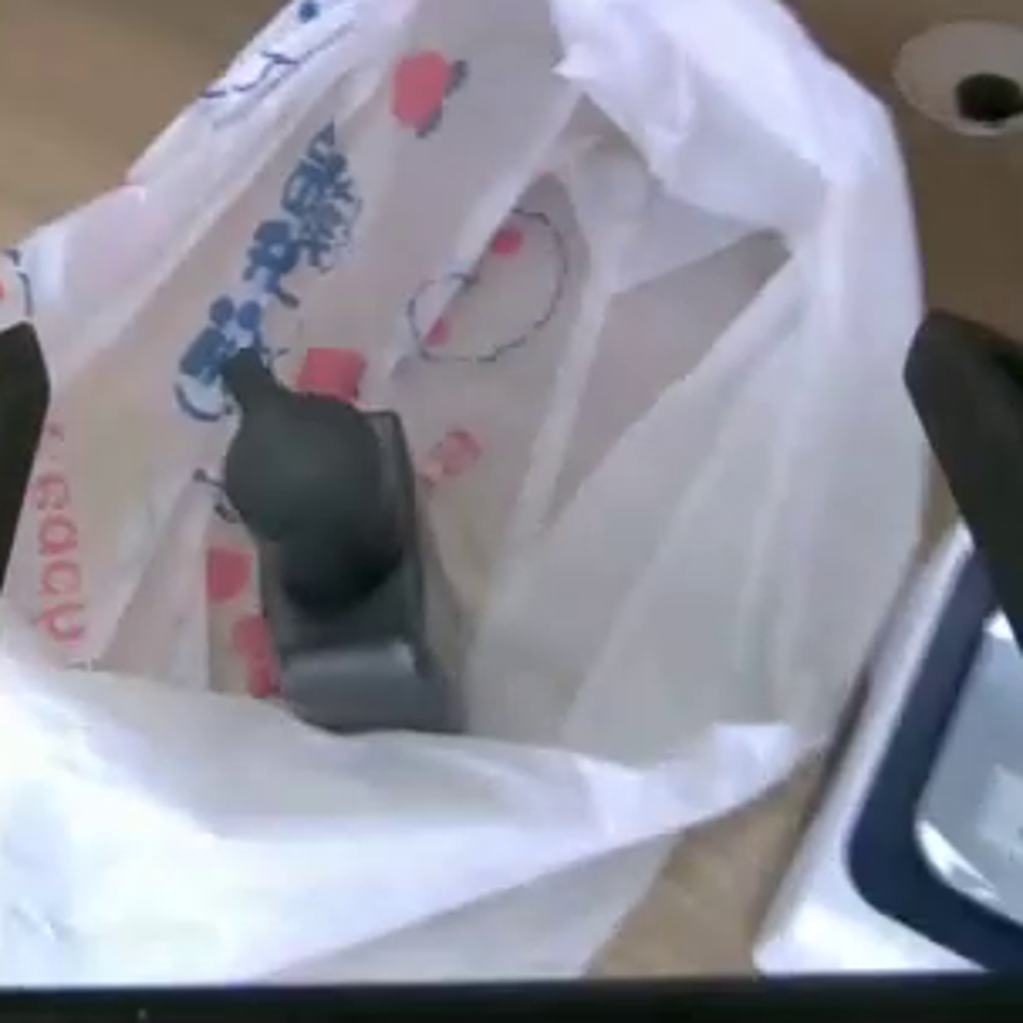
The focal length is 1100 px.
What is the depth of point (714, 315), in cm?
37.3
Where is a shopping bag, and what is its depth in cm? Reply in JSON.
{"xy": [518, 197], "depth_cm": 39.5}
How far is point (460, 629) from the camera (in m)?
0.334
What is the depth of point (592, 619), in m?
0.324
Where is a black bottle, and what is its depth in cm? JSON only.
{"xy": [315, 464], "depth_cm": 21.4}
